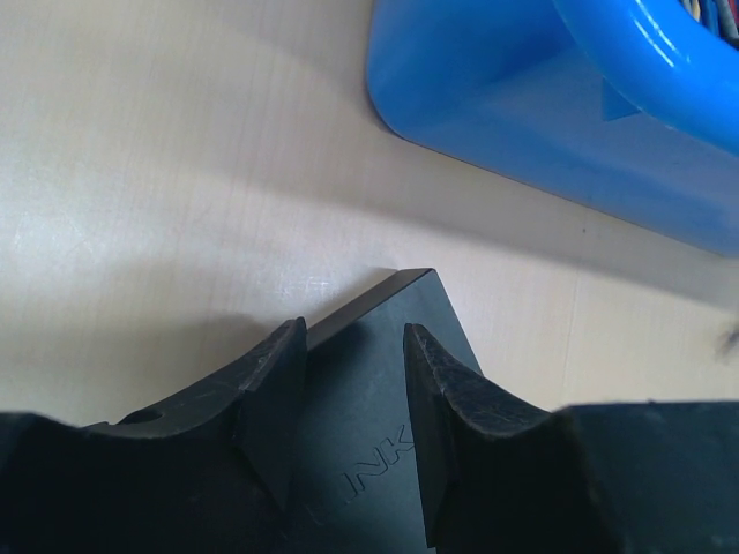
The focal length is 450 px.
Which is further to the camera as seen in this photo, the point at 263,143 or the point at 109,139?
the point at 263,143

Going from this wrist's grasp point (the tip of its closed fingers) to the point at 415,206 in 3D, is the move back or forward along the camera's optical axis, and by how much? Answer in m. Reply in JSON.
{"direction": "forward", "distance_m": 0.050}

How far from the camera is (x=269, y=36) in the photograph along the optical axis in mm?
169

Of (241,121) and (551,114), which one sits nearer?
(551,114)

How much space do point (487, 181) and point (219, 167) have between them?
126 millimetres

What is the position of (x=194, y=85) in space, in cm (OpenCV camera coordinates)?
(-6.2, -6.9, 15.7)

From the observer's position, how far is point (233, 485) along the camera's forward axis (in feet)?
0.247

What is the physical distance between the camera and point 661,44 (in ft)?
0.248

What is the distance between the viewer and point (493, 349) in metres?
0.221

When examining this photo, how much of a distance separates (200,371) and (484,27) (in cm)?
13.7

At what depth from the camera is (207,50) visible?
0.520 ft

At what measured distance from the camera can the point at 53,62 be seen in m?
0.137

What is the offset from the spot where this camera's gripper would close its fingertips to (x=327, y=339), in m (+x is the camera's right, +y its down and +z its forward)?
(-0.009, 0.003, 0.003)

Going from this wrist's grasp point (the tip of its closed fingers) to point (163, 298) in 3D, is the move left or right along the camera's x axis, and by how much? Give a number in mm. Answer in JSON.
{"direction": "left", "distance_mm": 65}

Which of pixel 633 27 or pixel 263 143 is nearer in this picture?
pixel 633 27

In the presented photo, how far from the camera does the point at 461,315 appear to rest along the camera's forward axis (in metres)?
0.211

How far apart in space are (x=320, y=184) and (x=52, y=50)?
9.4cm

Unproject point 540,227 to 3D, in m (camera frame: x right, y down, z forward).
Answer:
(0.089, -0.029, 0.237)

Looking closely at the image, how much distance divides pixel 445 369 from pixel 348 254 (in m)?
0.094

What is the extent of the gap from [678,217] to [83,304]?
26.7 cm

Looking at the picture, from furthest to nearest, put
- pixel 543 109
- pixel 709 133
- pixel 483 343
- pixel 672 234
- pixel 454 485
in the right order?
pixel 672 234 > pixel 483 343 > pixel 543 109 > pixel 709 133 > pixel 454 485

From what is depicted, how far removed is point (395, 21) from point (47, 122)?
115mm

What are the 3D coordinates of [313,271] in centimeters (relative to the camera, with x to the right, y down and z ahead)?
(-2.3, -0.5, 17.7)

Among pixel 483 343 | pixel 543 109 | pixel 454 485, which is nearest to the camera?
pixel 454 485

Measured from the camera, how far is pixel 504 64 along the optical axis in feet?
0.381

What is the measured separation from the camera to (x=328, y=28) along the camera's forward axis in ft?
0.593

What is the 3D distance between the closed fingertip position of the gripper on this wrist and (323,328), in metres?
0.020
